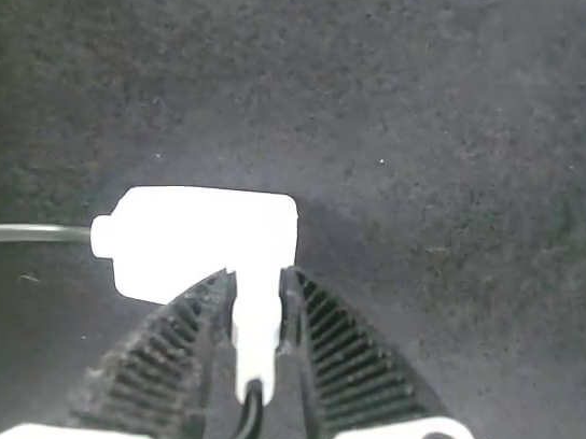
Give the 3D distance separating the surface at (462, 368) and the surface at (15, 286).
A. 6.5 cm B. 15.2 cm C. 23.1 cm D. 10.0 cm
B.
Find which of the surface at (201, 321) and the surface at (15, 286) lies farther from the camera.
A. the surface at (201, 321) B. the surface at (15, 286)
B.
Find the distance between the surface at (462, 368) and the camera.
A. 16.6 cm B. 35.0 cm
A.
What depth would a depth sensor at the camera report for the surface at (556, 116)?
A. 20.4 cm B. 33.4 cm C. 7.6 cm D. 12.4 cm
D.
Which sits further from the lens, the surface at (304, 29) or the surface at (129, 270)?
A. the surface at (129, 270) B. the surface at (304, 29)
A.
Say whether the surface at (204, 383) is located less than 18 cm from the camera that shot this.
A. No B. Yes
B.
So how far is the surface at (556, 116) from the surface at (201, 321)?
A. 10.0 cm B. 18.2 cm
A.
